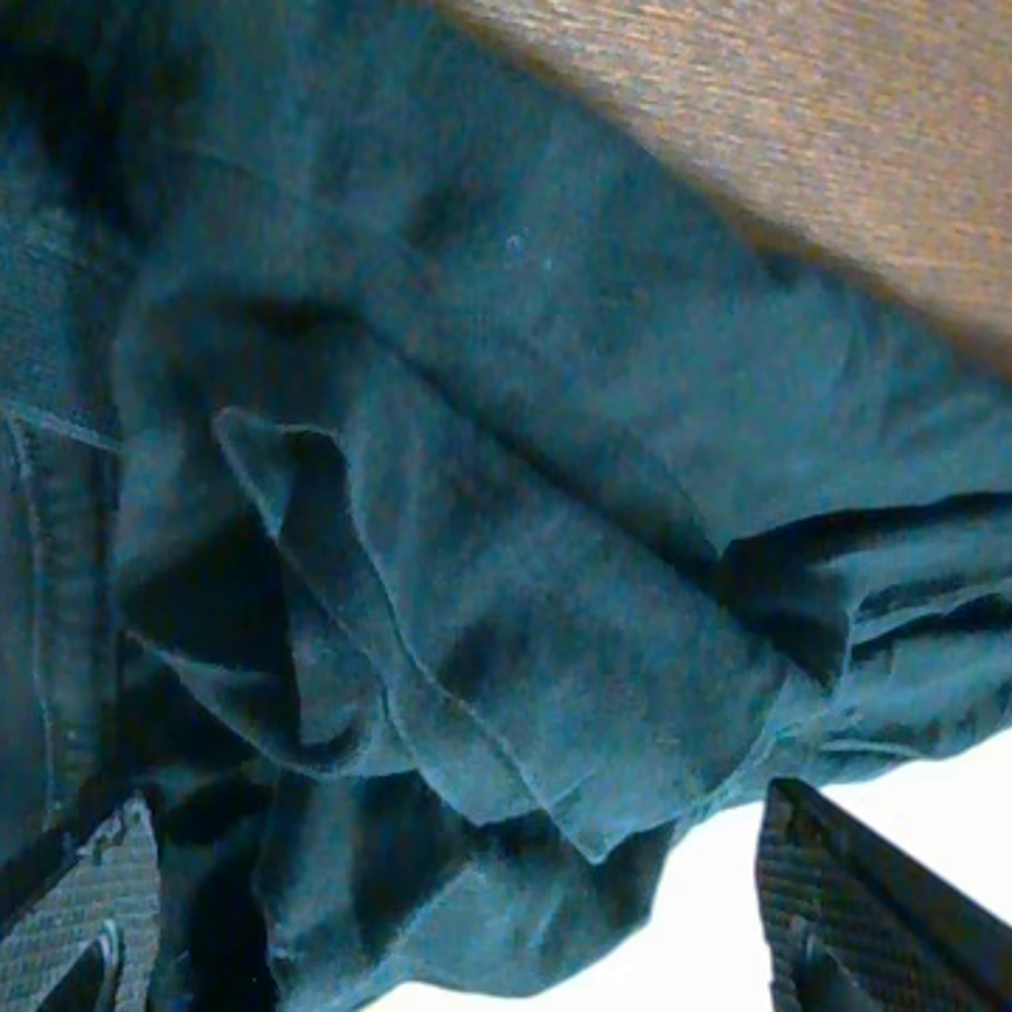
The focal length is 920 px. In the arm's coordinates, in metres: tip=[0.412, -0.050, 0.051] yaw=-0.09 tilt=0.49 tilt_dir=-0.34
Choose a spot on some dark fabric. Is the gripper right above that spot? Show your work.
Dark fabric: at (476, 524)
Spot straight below the gripper: (348, 653)
Error right in the image: about 0.023 m
Error up in the image: about 0.007 m
Image right, in the arm's axes = (cos(yaw), sin(yaw)) = (cos(-0.09), sin(-0.09)) = (0.996, -0.090)
Image up, in the arm's axes = (-sin(yaw), cos(yaw)) = (0.090, 0.996)
Move = error right * image right + error up * image up = 0.023 * (0.996, -0.090) + 0.007 * (0.090, 0.996) = (0.024, 0.005) m
Goal = tip + move = (0.412, -0.050) + (0.024, 0.005) = (0.436, -0.045) m
Length of the move = sqrt(0.024^2 + 0.005^2) = 0.025 m
Lined up (within 0.02 m)? 0.025 >= 0.02, so no
